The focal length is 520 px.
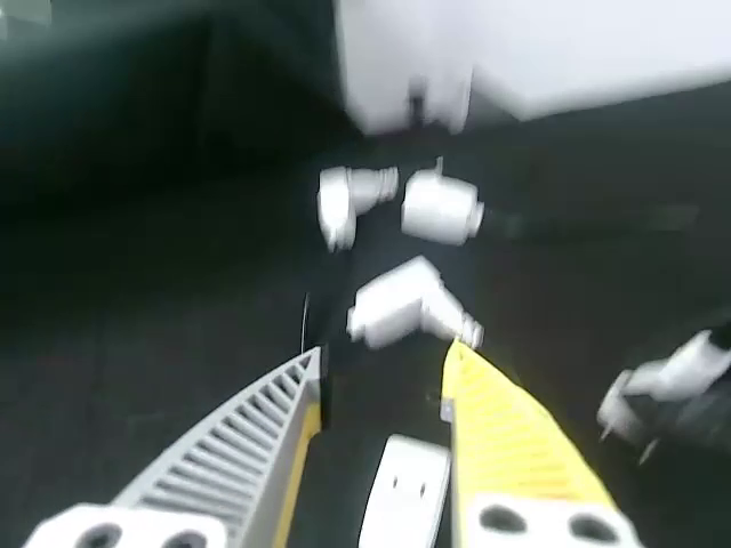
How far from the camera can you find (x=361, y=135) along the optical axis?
0.440 metres

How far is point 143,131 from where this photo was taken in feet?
1.345

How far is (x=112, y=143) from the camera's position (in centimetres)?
40.7

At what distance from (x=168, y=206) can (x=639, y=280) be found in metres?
0.323

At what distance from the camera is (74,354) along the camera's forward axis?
302 millimetres

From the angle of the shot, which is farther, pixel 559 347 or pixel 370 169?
pixel 370 169

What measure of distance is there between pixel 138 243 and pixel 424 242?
20.0 centimetres

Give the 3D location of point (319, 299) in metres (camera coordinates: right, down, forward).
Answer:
(-0.021, 0.019, 0.316)

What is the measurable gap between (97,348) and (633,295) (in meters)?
0.311

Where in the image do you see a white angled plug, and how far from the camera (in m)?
[400,311], 0.295 m

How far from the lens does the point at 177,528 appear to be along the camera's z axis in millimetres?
69

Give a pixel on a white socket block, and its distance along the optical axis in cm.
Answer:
(402,493), 22.9 cm

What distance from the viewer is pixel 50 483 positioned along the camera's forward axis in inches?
9.77

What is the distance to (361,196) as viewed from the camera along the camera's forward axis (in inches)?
14.95

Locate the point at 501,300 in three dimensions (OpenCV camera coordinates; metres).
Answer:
(0.087, 0.019, 0.304)

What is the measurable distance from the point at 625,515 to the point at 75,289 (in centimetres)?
33.3

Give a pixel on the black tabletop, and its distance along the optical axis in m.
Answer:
[138, 297], 0.331 m

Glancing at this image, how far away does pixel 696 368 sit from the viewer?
0.141 meters

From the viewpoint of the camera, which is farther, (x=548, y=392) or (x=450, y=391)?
(x=548, y=392)

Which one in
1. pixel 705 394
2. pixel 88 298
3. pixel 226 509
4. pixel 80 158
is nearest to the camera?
pixel 226 509
